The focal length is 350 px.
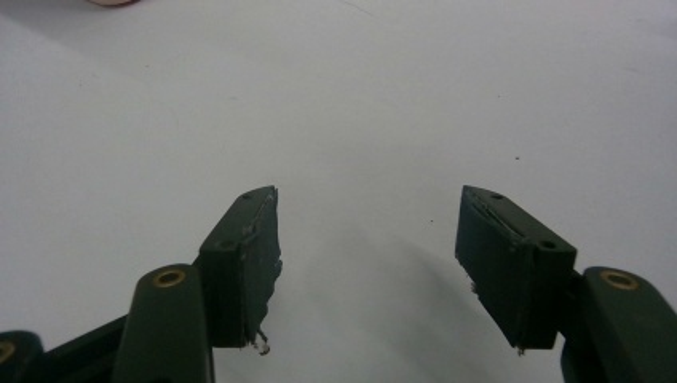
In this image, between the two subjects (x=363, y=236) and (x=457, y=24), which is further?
(x=457, y=24)

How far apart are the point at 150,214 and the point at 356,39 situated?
0.485 ft

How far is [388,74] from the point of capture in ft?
0.604

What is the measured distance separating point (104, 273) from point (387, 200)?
0.350 ft

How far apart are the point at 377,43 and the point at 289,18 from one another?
63 millimetres

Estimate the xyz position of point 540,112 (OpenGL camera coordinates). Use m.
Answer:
(0.096, 0.037, -0.163)

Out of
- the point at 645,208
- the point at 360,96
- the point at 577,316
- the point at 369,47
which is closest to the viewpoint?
the point at 577,316

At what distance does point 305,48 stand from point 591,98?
0.151m

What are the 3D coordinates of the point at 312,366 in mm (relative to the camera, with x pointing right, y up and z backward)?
(-8, -52, -103)

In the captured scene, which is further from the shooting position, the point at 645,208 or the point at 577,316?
the point at 645,208

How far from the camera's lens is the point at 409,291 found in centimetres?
11.5

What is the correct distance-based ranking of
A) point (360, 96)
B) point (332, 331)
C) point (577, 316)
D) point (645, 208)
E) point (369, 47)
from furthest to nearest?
1. point (369, 47)
2. point (360, 96)
3. point (645, 208)
4. point (332, 331)
5. point (577, 316)

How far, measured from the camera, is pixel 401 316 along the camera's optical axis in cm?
11.0

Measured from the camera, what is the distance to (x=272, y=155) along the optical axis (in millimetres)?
153

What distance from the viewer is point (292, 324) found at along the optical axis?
11.0 cm

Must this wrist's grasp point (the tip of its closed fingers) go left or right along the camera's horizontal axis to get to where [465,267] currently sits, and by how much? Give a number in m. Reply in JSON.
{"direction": "right", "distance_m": 0.028}

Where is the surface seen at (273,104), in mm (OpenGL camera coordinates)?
(-32, 43, -173)

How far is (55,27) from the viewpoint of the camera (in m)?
0.228

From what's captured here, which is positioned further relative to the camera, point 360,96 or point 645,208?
point 360,96

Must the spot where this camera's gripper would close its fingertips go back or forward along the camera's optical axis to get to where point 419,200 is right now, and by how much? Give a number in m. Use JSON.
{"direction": "forward", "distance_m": 0.024}

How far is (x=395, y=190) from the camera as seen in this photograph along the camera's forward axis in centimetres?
13.9

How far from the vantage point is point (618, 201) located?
132mm

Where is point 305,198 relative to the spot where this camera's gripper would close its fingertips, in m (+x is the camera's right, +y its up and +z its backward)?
(-0.022, 0.003, -0.026)

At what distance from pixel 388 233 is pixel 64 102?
0.182 metres

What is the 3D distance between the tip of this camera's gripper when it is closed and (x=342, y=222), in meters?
0.021

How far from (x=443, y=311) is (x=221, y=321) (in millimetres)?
72

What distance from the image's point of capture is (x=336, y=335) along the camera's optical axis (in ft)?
0.353
